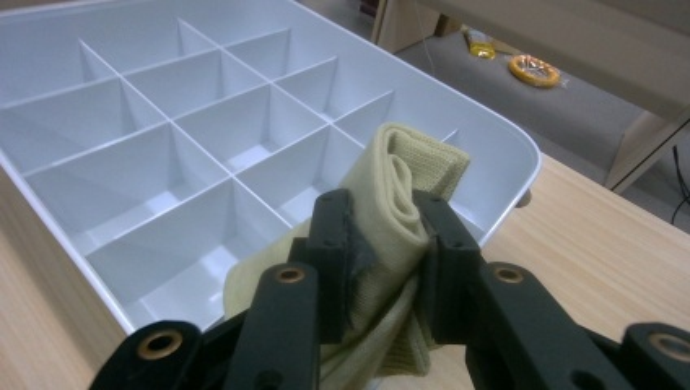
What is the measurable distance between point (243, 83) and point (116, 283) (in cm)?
17.7

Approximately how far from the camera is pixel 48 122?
0.22 m

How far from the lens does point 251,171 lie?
206 millimetres

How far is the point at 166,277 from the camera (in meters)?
0.20

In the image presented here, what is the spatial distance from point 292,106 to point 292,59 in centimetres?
10.4

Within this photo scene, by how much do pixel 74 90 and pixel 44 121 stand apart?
0.03 meters

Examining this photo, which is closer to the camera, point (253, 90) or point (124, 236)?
point (124, 236)

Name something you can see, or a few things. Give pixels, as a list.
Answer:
- folded cloth (402,190)

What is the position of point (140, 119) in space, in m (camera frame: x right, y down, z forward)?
(-0.143, -0.053, 0.247)

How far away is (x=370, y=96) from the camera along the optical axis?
30.4 centimetres

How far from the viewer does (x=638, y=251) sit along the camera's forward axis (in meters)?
0.29

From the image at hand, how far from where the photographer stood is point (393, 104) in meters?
0.29

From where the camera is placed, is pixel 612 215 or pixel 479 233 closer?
pixel 479 233

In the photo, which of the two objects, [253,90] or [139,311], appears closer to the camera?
[139,311]

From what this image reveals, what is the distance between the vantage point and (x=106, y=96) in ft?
0.78

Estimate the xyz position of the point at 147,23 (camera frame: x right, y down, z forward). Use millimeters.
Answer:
(-158, -138, 282)

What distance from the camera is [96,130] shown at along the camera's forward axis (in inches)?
9.63

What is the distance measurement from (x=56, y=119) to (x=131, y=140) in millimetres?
64
